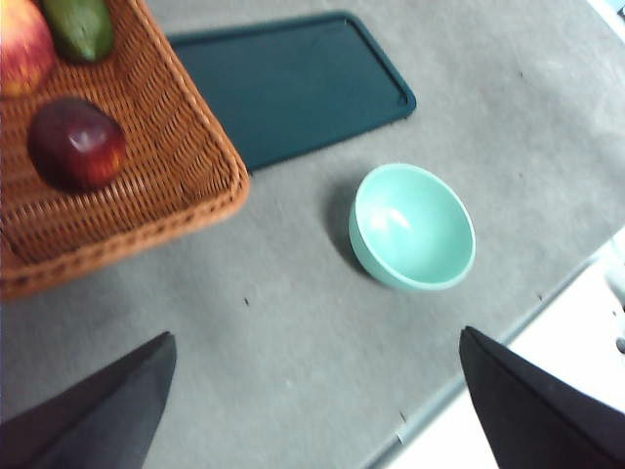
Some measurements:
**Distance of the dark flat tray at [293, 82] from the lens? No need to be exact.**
Around 482 millimetres.

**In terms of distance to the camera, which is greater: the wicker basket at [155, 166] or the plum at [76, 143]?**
The wicker basket.

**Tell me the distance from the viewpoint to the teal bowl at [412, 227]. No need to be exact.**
Around 451 millimetres.

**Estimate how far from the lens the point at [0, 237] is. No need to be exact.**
Around 308 millimetres.

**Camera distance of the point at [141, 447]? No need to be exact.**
Around 104 millimetres.

